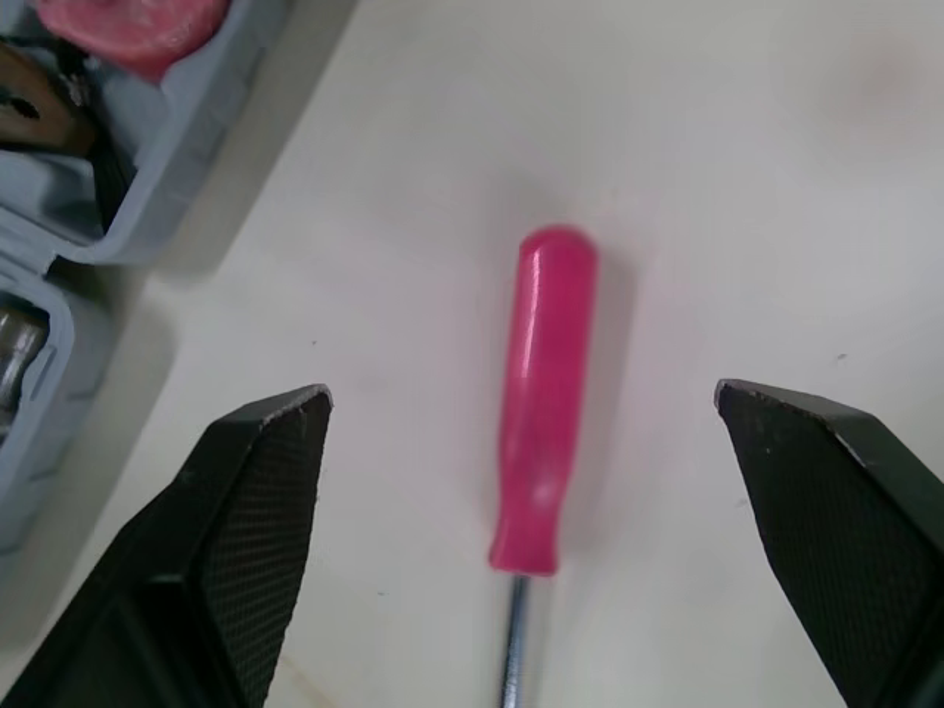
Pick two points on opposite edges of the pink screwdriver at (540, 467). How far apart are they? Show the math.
Physical size ≈ 1.9 cm
Edges: (498, 462), (571, 471)
Size in pixels = sqrt((571 - 498)^2 + (471 - 462)^2) = 74 px
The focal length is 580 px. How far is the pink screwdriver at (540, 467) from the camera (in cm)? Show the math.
Depth = focal length * physical size / size in pixels = 580 * 1.9 / 74 = 14.9 cm
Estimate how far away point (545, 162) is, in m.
0.153
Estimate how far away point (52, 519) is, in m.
0.164
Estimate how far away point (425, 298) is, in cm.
15.6
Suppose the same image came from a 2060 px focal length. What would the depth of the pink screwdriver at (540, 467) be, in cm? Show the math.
Depth = focal length * physical size / size in pixels = 2060 * 1.9 / 74 = 52.9 cm
